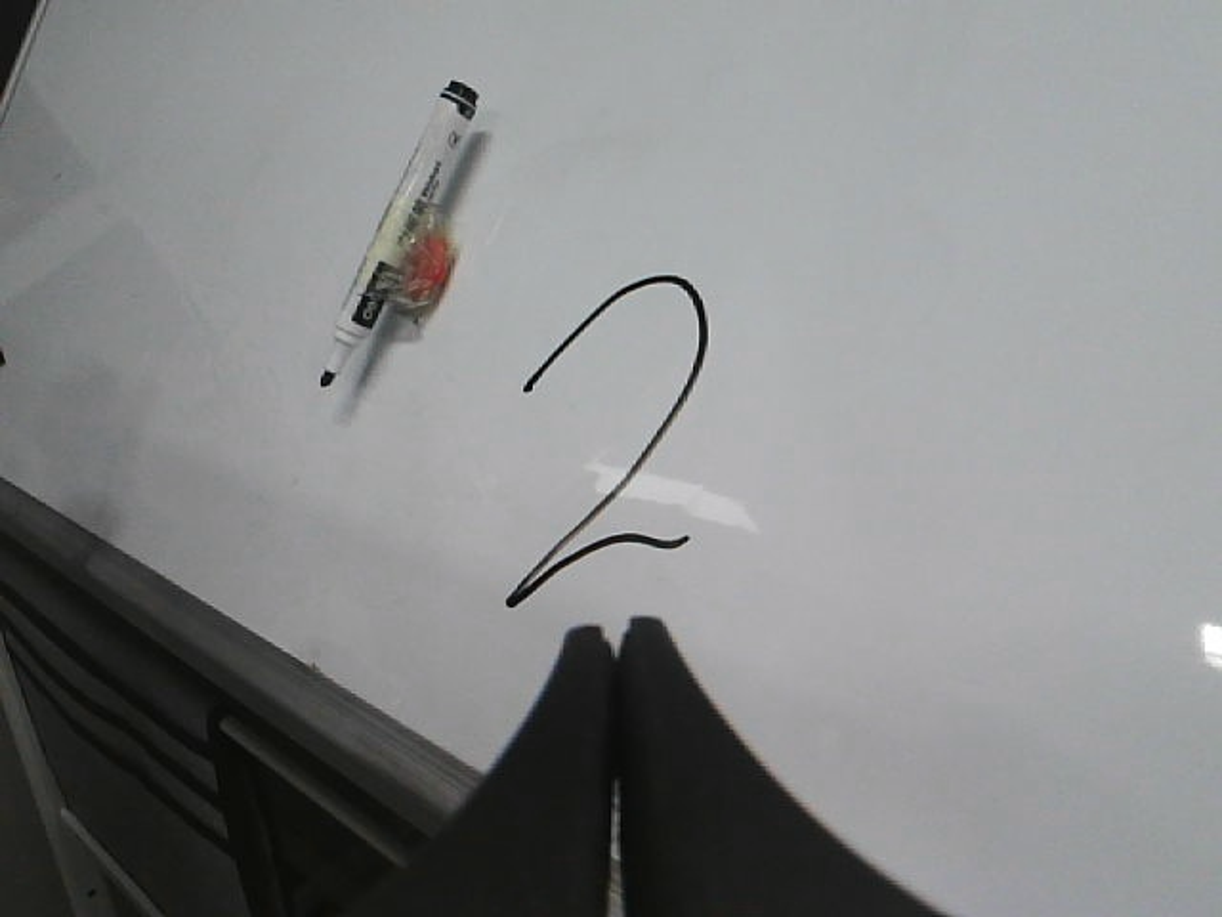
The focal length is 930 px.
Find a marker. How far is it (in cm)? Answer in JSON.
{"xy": [379, 277], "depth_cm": 38.8}
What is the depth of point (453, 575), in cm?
35.6
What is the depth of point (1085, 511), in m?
0.240
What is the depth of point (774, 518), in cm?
28.8
